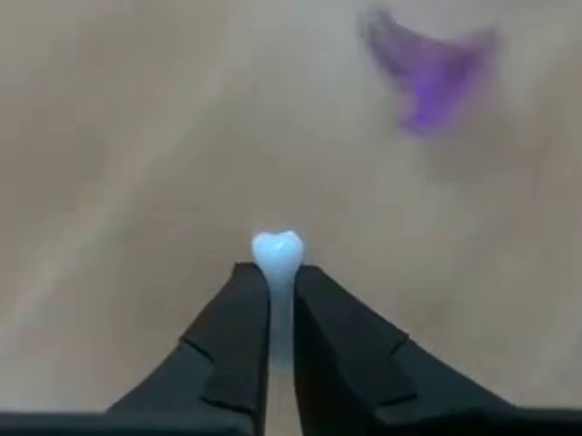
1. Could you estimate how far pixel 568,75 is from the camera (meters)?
~0.125 meters.
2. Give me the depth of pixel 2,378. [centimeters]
~10.8 centimeters.
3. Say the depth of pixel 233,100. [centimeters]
~11.0 centimeters.
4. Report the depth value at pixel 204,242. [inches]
~4.4 inches.
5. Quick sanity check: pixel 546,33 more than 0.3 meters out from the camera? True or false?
False.
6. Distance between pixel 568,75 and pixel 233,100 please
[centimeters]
~6.9 centimeters.
